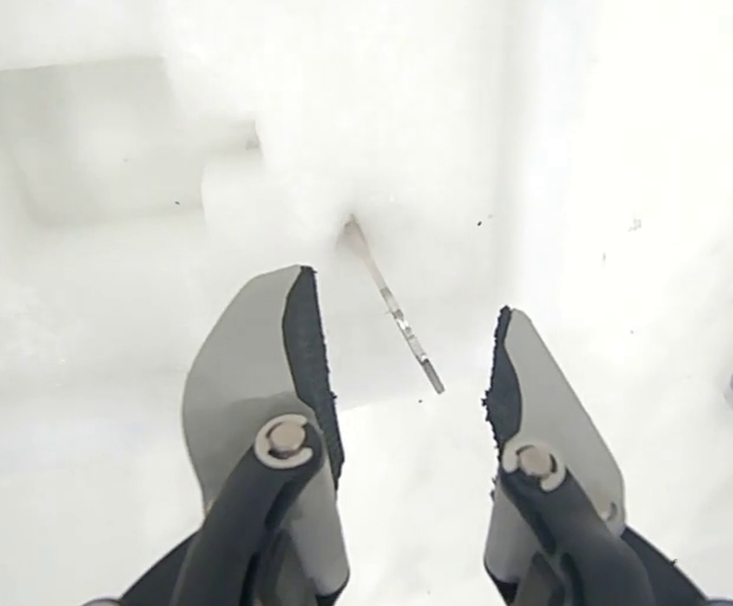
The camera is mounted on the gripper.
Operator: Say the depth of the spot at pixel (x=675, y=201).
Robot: 7.6 inches
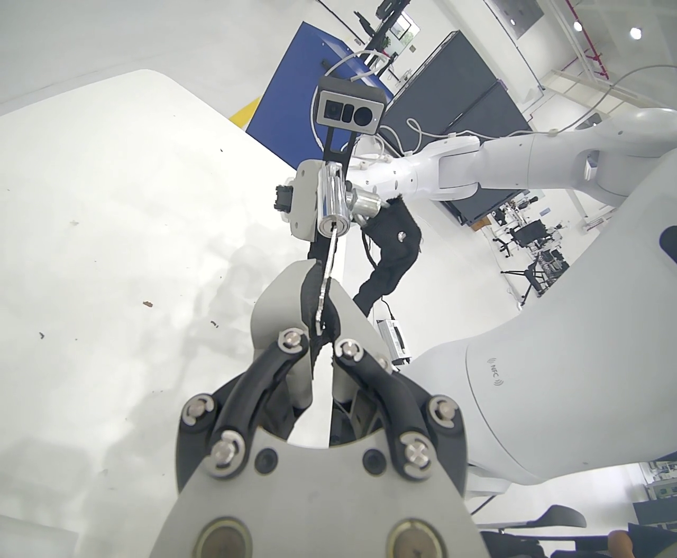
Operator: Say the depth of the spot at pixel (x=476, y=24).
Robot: 155.6 inches
